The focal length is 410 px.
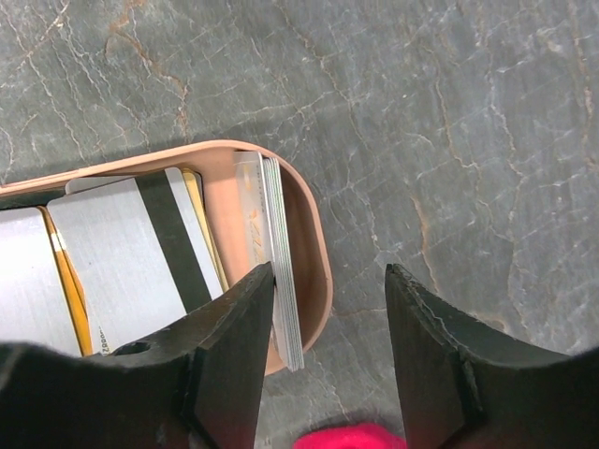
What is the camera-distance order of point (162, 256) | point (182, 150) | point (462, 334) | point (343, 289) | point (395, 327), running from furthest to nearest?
1. point (343, 289)
2. point (162, 256)
3. point (182, 150)
4. point (395, 327)
5. point (462, 334)

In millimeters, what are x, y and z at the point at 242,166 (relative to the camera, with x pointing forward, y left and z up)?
(172, 23, 24)

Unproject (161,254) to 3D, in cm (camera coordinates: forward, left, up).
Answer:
(18.7, 6.2, -1.4)

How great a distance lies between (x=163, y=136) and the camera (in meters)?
0.20

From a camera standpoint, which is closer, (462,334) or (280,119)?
(462,334)

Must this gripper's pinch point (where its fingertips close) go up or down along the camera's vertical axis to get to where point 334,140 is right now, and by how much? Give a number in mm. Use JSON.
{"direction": "up", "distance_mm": 60}

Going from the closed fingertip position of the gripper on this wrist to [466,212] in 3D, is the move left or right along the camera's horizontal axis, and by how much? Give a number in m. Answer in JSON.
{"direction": "right", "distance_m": 0.086}

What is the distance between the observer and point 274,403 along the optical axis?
8.99 inches

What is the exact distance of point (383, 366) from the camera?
23.5 centimetres

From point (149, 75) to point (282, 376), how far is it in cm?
16.8

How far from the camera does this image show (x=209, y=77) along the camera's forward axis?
0.19 metres

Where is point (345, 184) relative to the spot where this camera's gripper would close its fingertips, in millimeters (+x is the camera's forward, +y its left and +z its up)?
(64, -14, 38)

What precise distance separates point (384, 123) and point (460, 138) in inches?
1.82

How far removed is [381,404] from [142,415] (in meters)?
0.21

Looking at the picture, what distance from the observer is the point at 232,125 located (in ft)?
0.65

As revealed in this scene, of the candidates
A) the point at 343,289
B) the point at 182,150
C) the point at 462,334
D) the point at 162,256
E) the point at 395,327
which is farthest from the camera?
the point at 343,289

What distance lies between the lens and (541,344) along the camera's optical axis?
251mm

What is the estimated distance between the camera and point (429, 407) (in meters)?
0.08

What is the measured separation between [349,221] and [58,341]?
0.485ft

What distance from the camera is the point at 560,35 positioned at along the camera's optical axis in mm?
216

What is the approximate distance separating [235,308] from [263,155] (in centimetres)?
6.9

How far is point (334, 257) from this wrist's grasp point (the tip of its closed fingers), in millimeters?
70

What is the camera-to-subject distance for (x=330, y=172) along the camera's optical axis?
210 millimetres

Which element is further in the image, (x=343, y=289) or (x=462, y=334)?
(x=343, y=289)

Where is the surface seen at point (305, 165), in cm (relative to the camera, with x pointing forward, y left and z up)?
(20.8, -0.4, 3.0)

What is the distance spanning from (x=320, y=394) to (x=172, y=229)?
126mm
